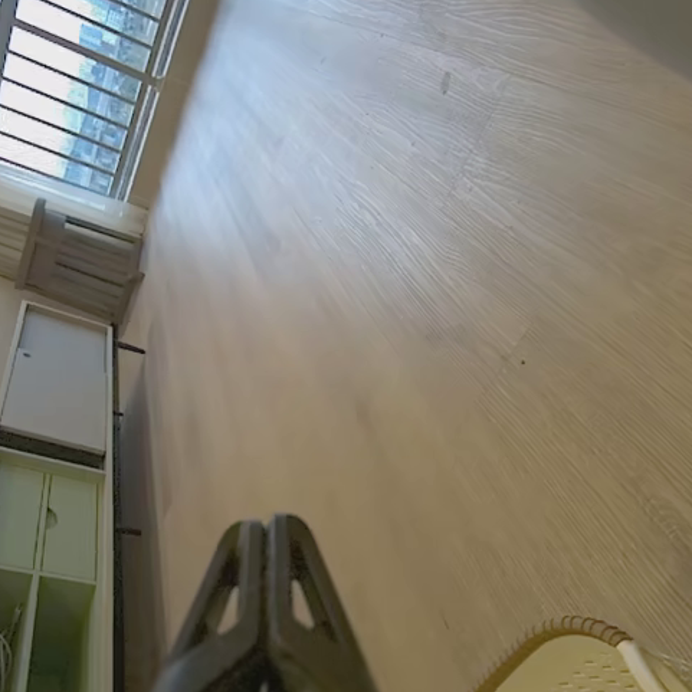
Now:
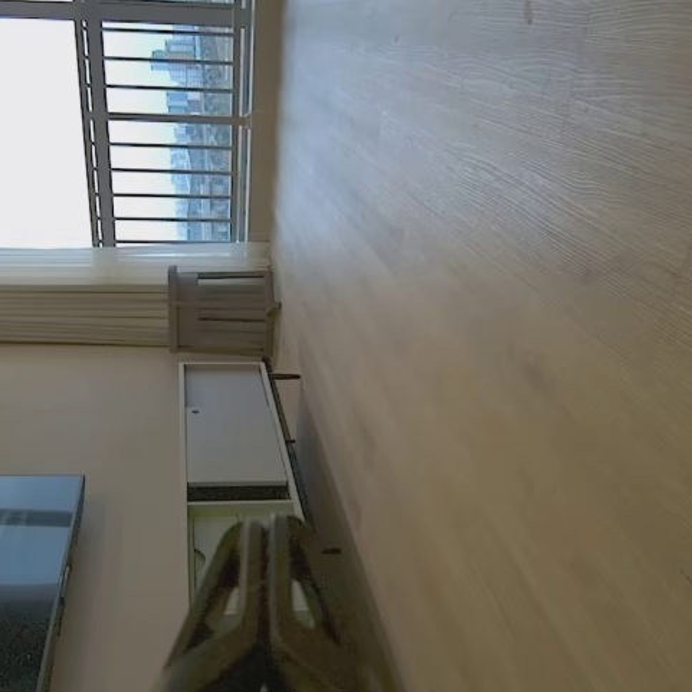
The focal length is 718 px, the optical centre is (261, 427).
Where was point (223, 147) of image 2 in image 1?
[127, 100]
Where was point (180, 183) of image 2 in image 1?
[72, 119]
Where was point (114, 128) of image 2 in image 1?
[17, 37]
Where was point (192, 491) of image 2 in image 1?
[2, 435]
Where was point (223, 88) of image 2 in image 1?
[143, 42]
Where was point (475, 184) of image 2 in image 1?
[358, 221]
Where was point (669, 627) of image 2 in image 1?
[417, 664]
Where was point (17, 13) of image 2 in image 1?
out of view
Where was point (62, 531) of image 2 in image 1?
out of view
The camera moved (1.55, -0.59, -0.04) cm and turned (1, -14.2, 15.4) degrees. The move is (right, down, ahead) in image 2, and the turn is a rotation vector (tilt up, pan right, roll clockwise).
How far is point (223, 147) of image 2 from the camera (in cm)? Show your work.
Same point in image 1: (127, 100)
Lens distortion: small
Without the rotation = (127, 100) rotated by (-1, 14.2, -15.4) degrees = (228, 146)
Shift in x = 228 - 223 = 5 px, too small to triangulate
Depth ≈ 407.4 cm
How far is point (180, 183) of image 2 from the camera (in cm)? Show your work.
Same point in image 1: (72, 119)
Lens distortion: small
Without the rotation = (72, 119) rotated by (-1, 14.2, -15.4) degrees = (184, 182)
Shift in x = 184 - 180 = 4 px, too small to triangulate
Depth ≈ 418.6 cm
